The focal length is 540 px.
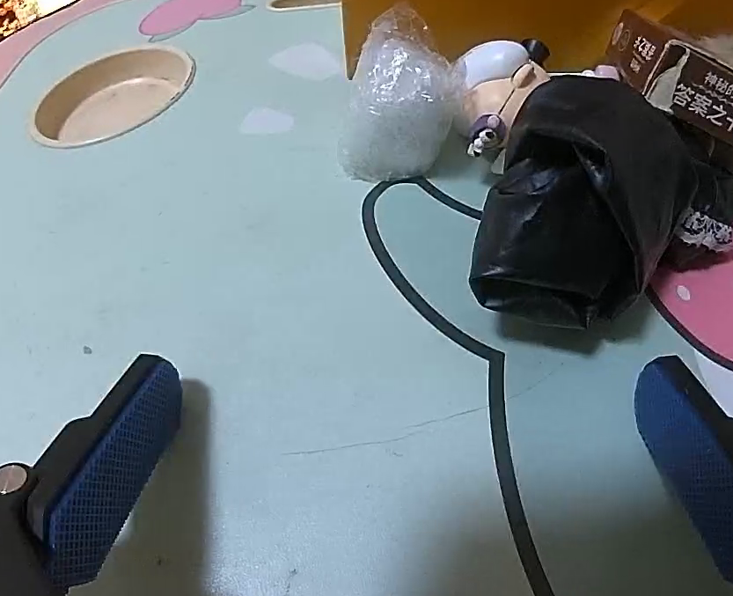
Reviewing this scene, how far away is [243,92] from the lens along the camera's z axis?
0.653ft

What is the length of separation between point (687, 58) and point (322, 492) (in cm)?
13.7

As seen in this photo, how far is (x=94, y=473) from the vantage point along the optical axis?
7.9cm

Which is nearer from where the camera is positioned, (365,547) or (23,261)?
(365,547)

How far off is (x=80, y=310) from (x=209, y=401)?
51 millimetres

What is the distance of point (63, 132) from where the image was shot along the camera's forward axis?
21.2 centimetres

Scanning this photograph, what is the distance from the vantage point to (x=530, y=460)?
0.109 m

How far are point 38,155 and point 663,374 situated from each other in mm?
223

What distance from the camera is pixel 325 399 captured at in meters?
0.122

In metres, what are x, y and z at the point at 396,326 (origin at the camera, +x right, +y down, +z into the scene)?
(0.007, 0.007, 0.132)

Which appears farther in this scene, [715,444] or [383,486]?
[383,486]

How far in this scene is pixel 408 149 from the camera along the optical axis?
0.153 m

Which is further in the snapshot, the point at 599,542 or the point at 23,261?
the point at 23,261

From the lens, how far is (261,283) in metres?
0.142

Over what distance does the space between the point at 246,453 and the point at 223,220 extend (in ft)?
0.239

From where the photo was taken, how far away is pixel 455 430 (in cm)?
11.5

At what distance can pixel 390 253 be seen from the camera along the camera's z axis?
0.146 meters

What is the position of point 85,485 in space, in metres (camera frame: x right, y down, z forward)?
(-0.045, 0.032, 0.076)

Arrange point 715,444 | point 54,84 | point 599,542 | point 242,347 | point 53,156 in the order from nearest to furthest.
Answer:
point 715,444, point 599,542, point 242,347, point 53,156, point 54,84

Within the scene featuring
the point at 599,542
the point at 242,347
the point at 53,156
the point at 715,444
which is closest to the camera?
the point at 715,444

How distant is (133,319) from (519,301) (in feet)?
0.323

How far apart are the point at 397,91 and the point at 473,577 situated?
121mm

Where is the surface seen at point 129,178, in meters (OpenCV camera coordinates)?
(-0.083, -0.039, 0.172)
